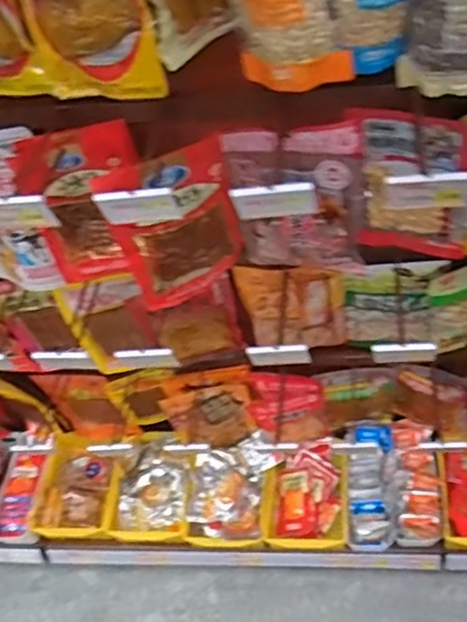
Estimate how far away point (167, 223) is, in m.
0.81
